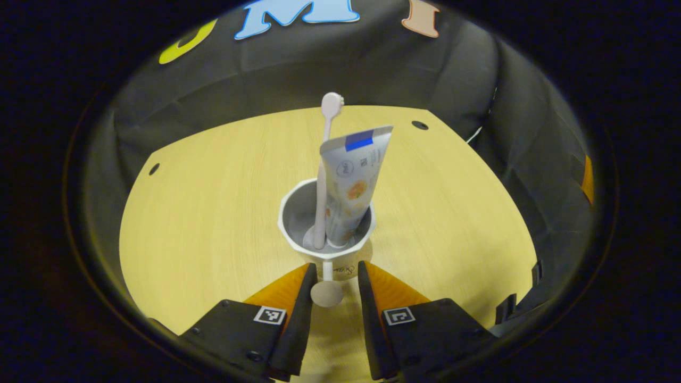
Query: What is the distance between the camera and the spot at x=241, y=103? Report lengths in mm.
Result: 407 mm
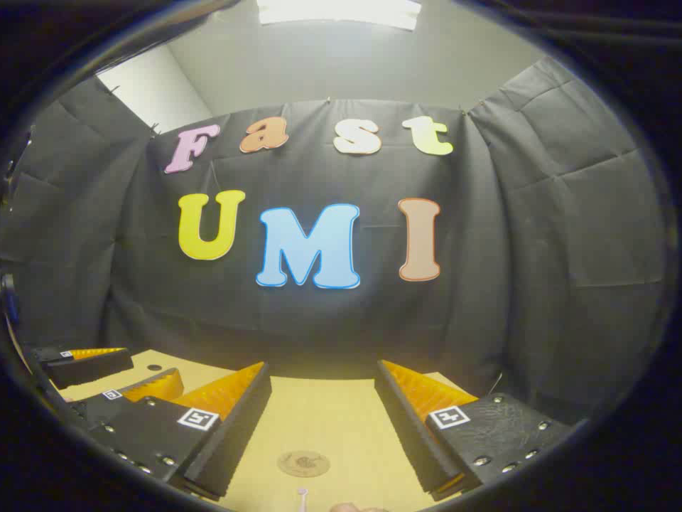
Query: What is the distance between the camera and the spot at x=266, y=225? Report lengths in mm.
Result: 773 mm
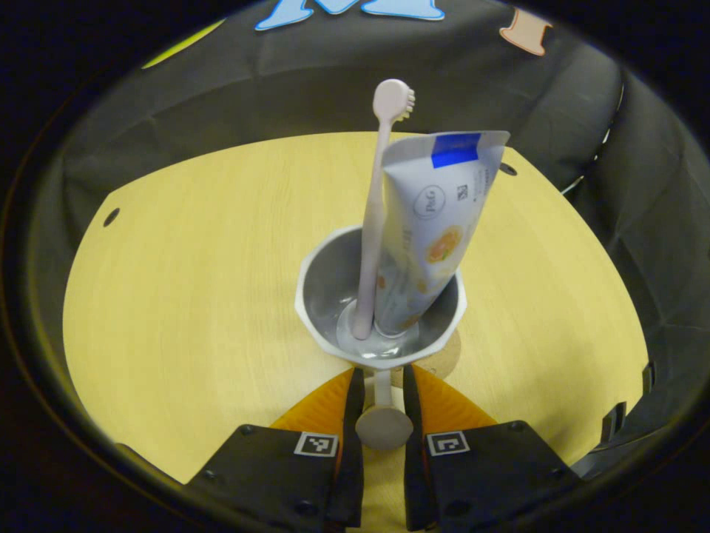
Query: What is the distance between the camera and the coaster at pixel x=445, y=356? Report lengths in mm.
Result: 207 mm
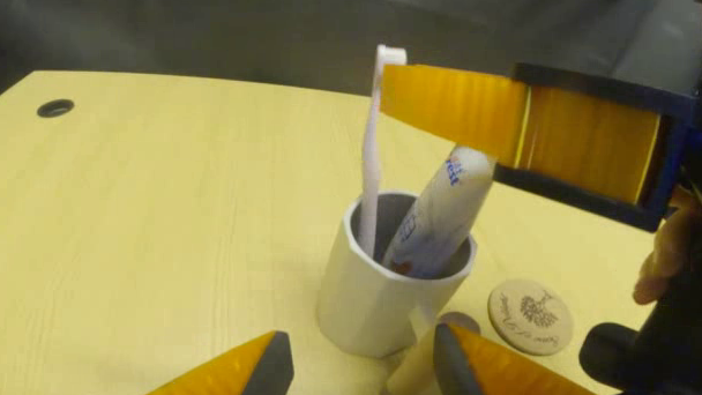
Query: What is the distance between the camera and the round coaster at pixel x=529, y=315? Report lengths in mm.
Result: 306 mm
